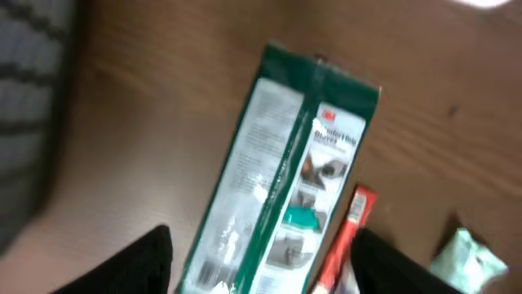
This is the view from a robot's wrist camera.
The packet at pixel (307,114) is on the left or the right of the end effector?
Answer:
right
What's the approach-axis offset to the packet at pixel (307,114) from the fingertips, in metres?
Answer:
0.194
